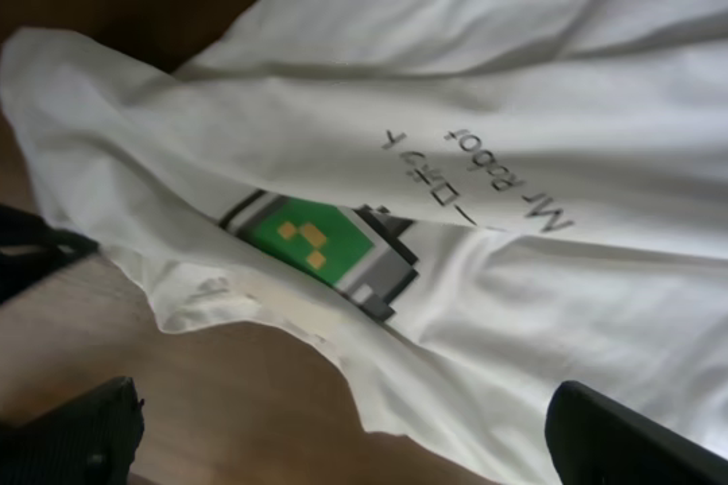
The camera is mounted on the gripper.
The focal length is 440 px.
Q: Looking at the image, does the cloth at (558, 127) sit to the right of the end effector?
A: yes
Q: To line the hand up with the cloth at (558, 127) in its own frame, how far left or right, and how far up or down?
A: 0.112 m to the right and 0.030 m up
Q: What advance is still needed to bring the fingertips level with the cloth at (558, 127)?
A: 0.163 m
